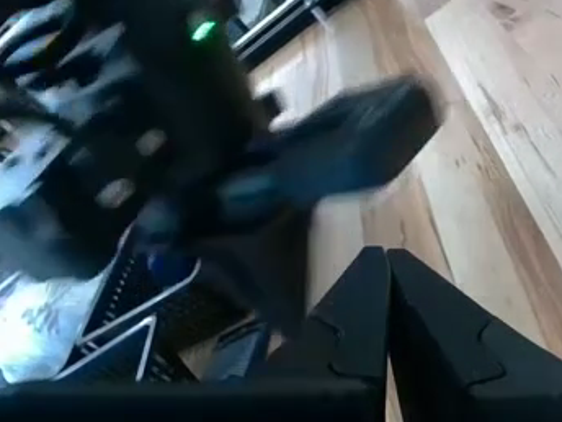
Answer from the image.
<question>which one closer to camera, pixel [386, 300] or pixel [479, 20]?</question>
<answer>Pixel [386, 300]</answer>
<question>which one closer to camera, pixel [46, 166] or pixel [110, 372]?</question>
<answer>Pixel [46, 166]</answer>
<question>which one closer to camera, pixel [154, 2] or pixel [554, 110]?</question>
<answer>Pixel [154, 2]</answer>
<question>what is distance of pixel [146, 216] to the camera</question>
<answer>22.2 centimetres</answer>
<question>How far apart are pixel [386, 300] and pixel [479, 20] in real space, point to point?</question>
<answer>35.5 centimetres</answer>
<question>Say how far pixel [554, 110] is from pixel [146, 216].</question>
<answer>20.7 centimetres</answer>
